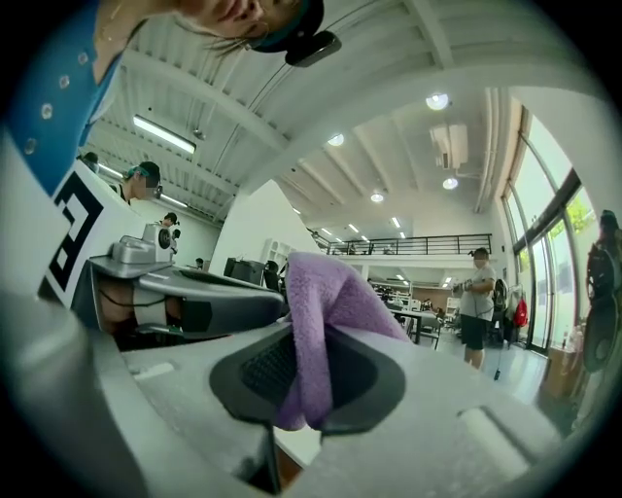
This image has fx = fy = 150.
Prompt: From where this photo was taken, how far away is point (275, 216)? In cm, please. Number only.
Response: 418.2

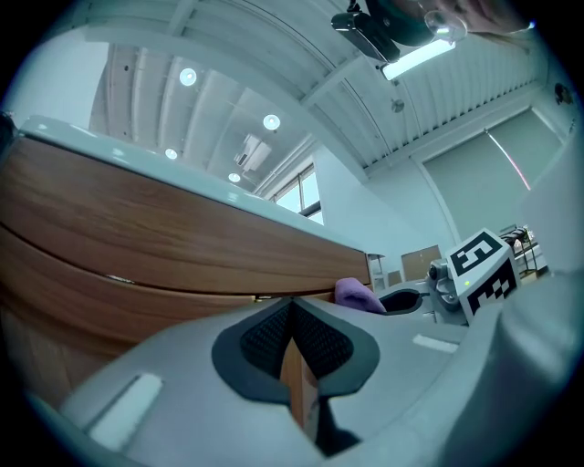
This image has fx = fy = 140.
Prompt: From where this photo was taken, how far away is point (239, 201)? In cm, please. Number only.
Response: 12.4

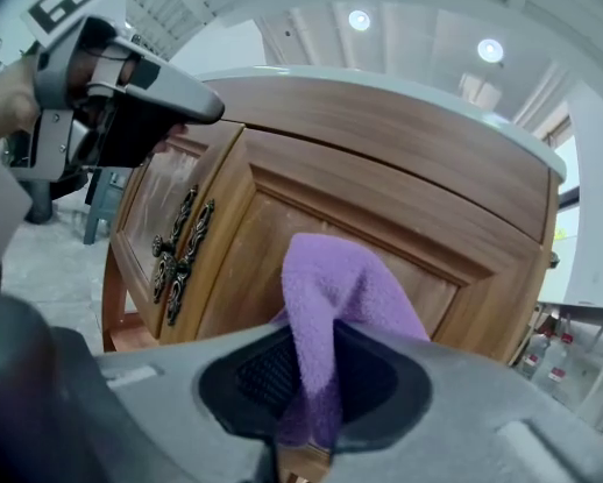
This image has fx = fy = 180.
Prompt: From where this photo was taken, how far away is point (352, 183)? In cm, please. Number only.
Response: 10.8

